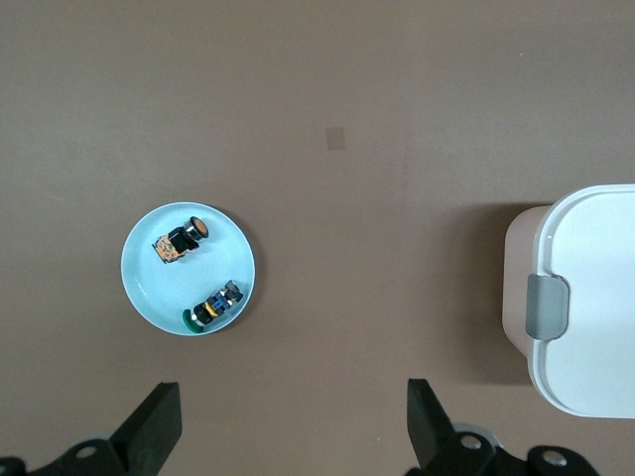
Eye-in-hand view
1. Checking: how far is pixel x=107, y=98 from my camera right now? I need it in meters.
0.519
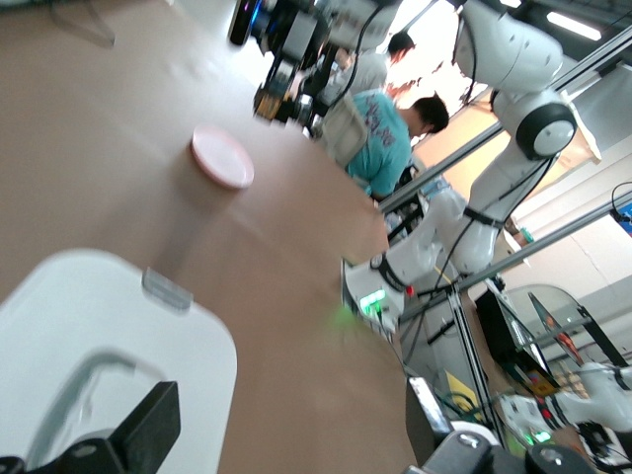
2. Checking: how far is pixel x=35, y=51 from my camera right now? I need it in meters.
0.707
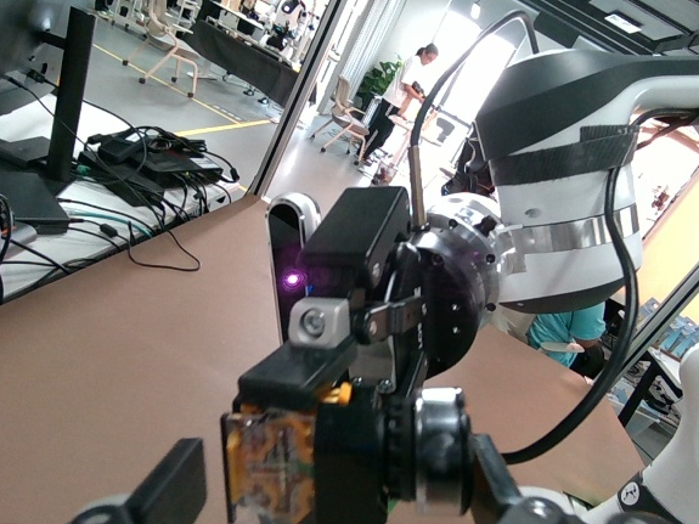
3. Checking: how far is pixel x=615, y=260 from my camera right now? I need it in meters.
0.289
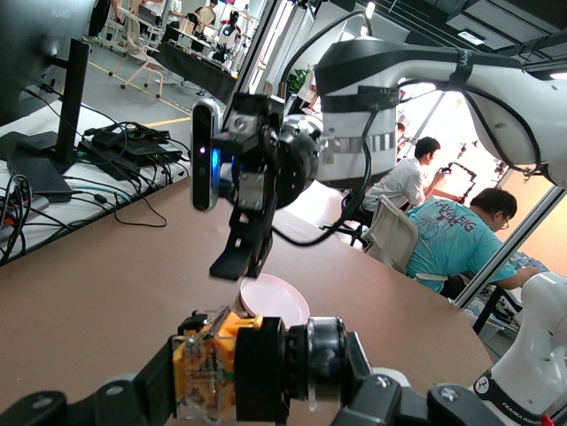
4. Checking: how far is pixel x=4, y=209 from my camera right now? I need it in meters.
0.577
